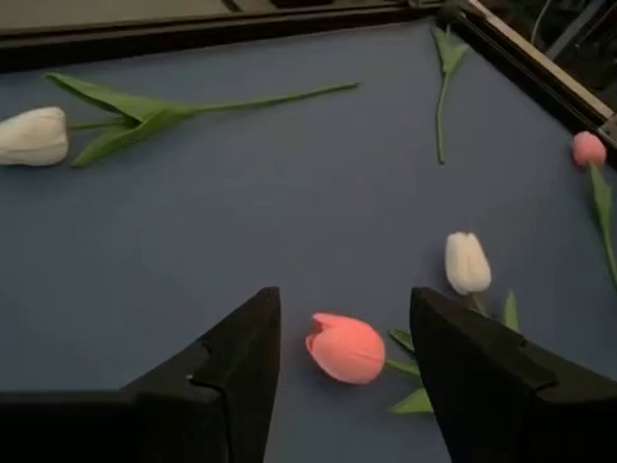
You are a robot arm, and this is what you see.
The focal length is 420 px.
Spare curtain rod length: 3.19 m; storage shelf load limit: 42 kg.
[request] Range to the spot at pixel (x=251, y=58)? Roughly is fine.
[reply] 398 mm
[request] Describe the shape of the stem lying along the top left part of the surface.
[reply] Long, thin and nearly straight
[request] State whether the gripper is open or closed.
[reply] The gripper is open.
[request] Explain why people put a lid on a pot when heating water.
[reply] A lid traps heat so the water boils faster.
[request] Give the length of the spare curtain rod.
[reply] 3.19 m
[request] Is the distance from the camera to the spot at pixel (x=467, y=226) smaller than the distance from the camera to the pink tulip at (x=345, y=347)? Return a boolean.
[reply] False
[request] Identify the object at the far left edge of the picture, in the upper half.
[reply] It is a white tulip with a green stem and leaves.
